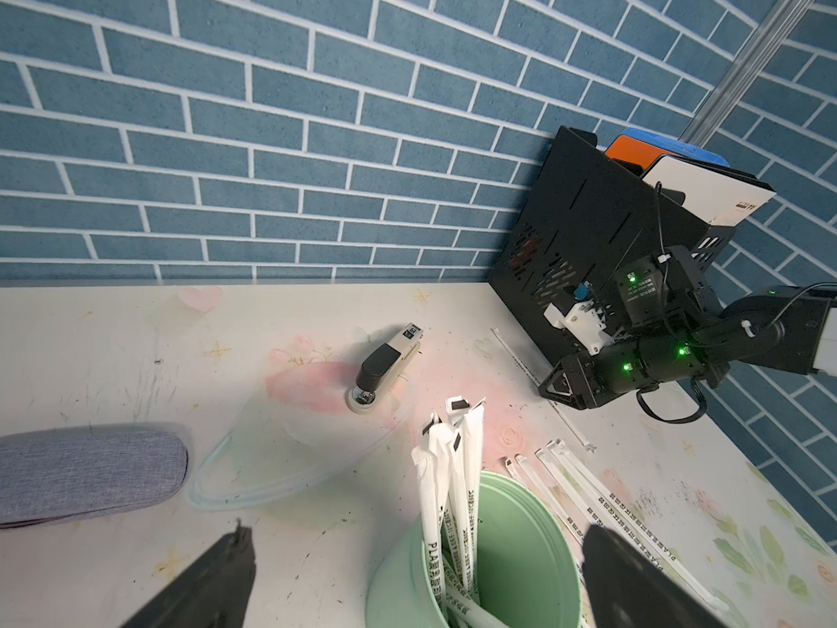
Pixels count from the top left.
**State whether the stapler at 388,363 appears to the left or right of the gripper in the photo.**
left

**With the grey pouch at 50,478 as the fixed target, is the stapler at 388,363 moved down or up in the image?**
down

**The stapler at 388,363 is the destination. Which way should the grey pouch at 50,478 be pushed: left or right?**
right

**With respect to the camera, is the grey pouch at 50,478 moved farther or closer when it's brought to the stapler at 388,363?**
farther

